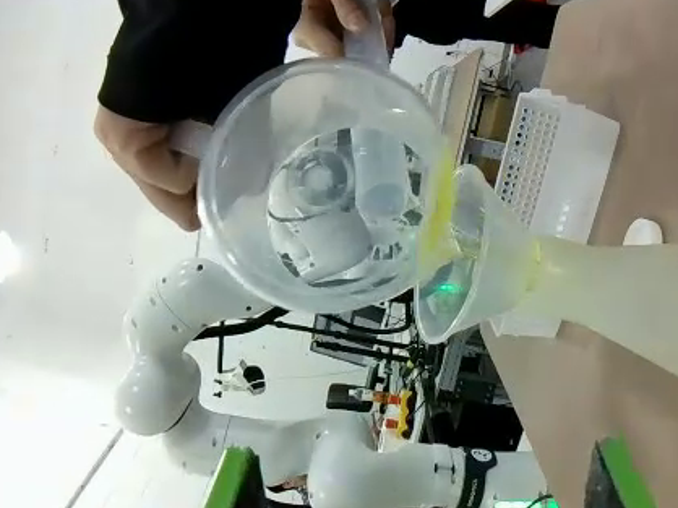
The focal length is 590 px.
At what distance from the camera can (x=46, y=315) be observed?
15.102 feet

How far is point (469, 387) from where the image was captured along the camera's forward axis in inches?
80.59

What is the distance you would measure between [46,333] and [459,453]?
462.6 cm

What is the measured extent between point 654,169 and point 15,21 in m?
4.657

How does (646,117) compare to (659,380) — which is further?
(646,117)

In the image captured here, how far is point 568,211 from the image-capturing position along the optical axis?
618 mm

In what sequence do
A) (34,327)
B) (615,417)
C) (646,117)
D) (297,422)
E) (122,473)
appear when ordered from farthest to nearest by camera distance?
1. (34,327)
2. (122,473)
3. (297,422)
4. (646,117)
5. (615,417)

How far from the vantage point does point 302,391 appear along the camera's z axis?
14.662ft

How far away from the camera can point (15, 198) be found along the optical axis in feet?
13.952

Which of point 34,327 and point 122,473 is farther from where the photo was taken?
point 34,327

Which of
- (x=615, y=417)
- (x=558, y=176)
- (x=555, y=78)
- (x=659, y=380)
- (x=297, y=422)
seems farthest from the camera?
(x=297, y=422)

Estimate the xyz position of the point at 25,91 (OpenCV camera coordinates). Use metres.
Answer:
(-2.441, -1.275, 3.982)

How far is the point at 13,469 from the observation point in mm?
3210

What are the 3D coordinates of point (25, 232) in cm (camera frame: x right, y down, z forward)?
(-258.4, -21.1, 435.0)

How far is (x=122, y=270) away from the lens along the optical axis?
448.1cm

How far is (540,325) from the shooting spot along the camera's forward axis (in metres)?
0.660

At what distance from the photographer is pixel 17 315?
4.569 m

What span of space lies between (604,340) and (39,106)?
451.0 cm

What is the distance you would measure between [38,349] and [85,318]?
492 millimetres

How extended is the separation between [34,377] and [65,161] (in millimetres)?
1672

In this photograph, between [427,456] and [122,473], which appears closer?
[427,456]

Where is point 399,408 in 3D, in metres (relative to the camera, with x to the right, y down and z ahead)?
(0.225, 0.580, 2.147)

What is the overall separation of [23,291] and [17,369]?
0.718 meters
